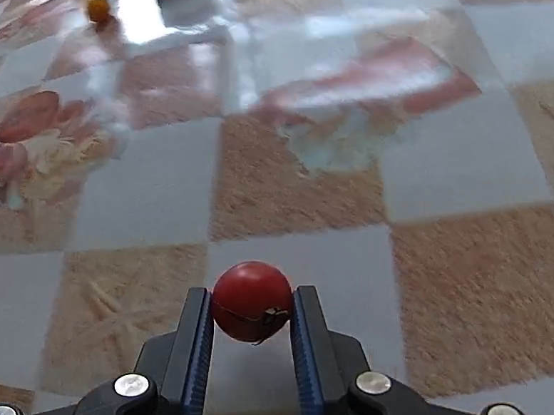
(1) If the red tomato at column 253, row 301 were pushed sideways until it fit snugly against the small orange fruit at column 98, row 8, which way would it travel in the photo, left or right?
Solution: left
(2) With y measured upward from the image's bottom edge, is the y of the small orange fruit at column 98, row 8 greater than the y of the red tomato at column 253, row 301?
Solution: yes
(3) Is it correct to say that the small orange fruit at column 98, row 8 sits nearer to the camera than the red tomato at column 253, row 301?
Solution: no
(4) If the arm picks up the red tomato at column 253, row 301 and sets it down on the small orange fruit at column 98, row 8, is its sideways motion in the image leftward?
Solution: yes
